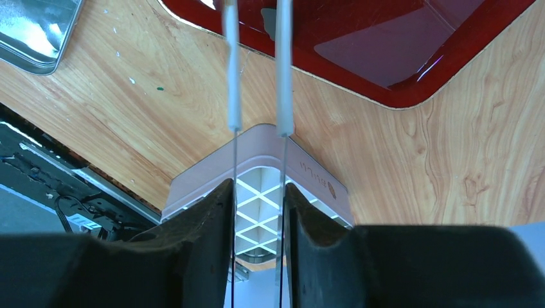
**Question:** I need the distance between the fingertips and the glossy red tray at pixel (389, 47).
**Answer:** 17 cm

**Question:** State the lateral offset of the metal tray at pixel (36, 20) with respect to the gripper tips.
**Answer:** 17 cm to the left

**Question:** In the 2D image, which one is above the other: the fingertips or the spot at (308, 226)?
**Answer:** the fingertips

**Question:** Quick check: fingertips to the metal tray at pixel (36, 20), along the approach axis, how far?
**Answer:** 13 cm

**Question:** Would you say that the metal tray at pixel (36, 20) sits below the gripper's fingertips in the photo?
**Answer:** no

